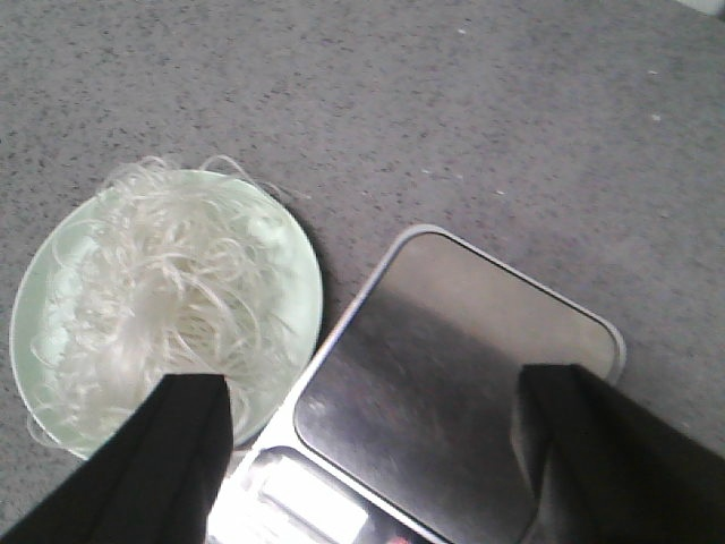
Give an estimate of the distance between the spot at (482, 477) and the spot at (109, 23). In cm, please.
39.9
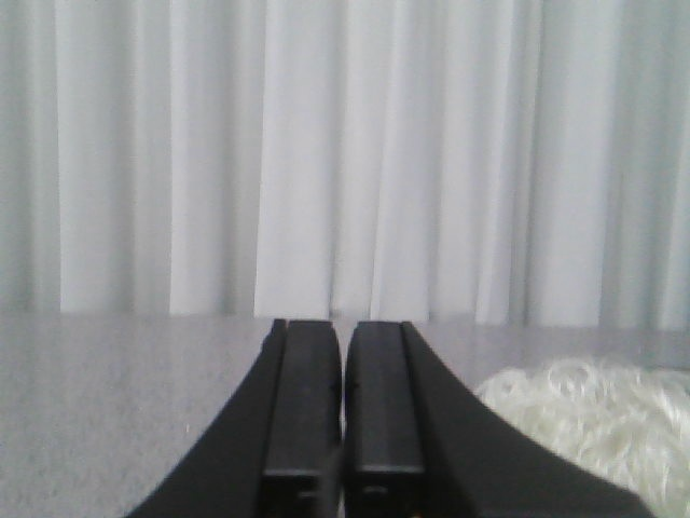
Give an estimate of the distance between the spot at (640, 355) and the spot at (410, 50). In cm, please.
46.2
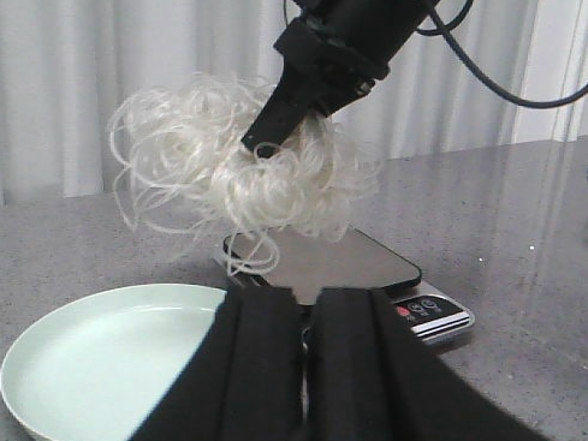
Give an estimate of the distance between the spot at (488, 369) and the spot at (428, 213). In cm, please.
33.3
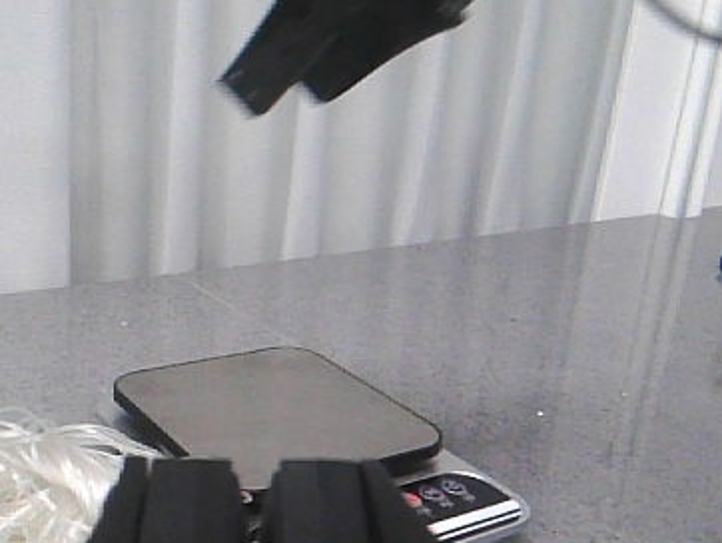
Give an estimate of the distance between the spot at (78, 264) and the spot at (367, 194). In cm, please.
31.5
